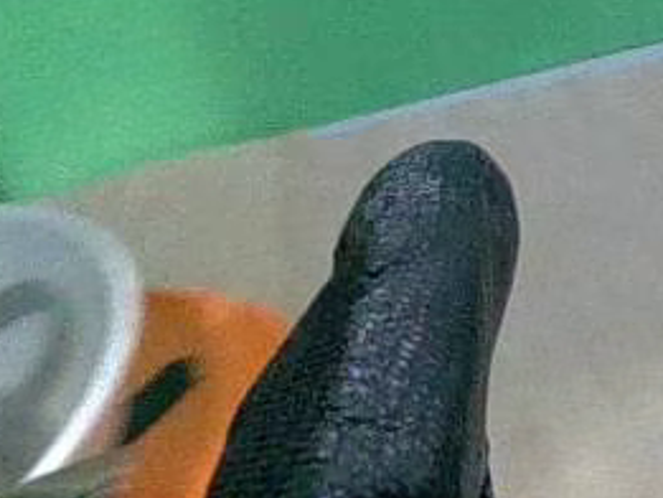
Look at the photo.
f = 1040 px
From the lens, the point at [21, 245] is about 0.328 metres away.
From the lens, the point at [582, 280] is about 0.361 metres away.
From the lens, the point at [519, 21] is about 0.478 metres away.
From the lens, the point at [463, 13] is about 0.474 metres away.
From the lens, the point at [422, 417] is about 0.064 metres away.
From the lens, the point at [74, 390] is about 0.290 metres away.
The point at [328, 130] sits 0.494 metres from the camera.
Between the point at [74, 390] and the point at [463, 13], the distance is 0.265 metres.
